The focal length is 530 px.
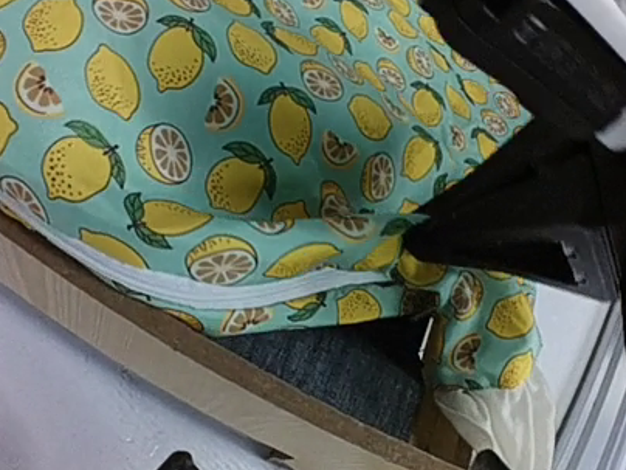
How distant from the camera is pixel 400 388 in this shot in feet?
0.72

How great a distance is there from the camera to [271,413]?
0.571 feet

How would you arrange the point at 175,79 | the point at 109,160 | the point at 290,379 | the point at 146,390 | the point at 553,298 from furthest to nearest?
the point at 553,298 → the point at 146,390 → the point at 290,379 → the point at 175,79 → the point at 109,160

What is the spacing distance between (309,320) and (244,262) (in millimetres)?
41

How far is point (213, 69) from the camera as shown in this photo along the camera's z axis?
17.3cm

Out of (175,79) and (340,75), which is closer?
(175,79)

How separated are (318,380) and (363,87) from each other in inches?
4.79

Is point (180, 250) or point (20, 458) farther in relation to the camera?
point (20, 458)

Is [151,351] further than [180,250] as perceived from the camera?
Yes

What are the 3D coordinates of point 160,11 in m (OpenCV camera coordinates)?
(-0.053, -0.076, 0.167)

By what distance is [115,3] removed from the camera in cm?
15.7

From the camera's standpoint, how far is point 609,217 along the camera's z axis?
0.410 feet

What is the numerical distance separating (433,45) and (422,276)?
6.66 inches

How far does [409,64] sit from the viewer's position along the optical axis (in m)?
0.28

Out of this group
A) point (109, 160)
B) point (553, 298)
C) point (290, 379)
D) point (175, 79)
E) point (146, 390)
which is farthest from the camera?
point (553, 298)

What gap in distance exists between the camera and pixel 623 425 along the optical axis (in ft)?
1.19

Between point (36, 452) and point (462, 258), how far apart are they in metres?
0.21

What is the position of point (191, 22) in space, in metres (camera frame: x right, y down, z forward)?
(-0.044, -0.074, 0.173)

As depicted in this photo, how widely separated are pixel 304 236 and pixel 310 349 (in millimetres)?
61

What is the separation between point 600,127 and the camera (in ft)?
0.30

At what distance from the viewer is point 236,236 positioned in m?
0.16

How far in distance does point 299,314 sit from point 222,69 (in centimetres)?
8.9

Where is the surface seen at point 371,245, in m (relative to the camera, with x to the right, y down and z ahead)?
(0.020, 0.004, 0.186)
